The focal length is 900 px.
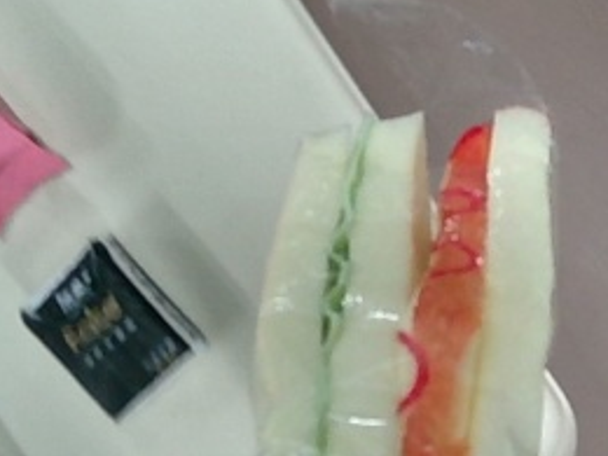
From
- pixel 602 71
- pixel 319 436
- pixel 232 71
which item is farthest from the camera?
pixel 232 71

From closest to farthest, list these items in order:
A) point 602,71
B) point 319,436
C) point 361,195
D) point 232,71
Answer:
point 319,436, point 361,195, point 602,71, point 232,71

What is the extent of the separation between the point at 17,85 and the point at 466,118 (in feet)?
0.738

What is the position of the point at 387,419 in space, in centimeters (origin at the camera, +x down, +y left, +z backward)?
(3.0, -1.3, -13.9)

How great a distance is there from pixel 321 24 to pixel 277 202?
0.297ft

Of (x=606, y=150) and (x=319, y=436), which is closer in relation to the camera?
(x=319, y=436)

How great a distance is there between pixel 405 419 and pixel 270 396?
2.3 centimetres

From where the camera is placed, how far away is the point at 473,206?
0.164 m

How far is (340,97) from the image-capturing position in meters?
0.450

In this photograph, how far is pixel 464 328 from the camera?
5.76 inches

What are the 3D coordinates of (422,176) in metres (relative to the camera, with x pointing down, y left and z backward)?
(-0.010, -0.024, -0.178)

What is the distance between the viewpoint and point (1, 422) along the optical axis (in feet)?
1.598

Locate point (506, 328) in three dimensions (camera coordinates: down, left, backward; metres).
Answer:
(0.017, -0.033, -0.146)

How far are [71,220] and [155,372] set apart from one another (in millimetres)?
92

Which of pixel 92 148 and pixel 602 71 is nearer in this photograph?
pixel 602 71

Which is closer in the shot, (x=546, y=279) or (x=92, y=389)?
(x=546, y=279)

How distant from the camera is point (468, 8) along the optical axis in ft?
1.439

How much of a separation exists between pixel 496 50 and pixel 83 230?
0.740 ft

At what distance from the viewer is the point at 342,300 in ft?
0.513

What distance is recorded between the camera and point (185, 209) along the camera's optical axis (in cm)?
46.6

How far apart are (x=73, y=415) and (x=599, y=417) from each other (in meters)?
0.266

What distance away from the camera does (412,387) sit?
14.2cm

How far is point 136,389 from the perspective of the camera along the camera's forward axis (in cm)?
44.3
